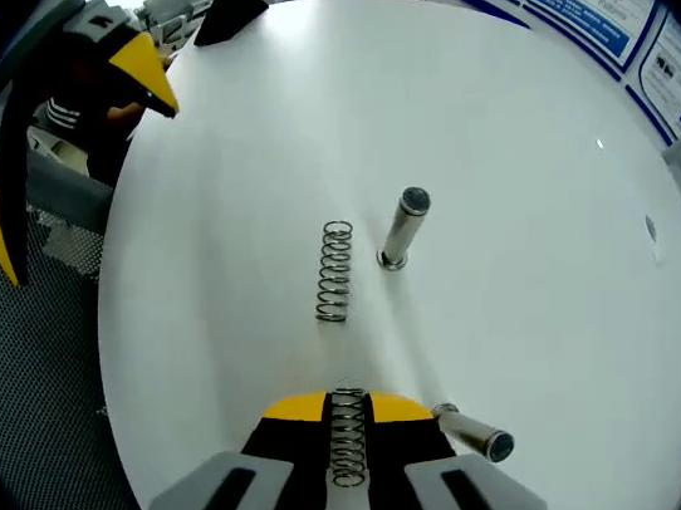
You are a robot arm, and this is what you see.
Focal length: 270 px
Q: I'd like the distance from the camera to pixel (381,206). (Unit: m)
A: 0.156m
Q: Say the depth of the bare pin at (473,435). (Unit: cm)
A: 7.1cm
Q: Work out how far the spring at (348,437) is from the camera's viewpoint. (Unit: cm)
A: 9.9cm
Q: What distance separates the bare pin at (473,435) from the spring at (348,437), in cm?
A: 5.6cm
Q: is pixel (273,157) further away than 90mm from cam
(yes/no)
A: yes
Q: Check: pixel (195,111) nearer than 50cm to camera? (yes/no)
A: yes
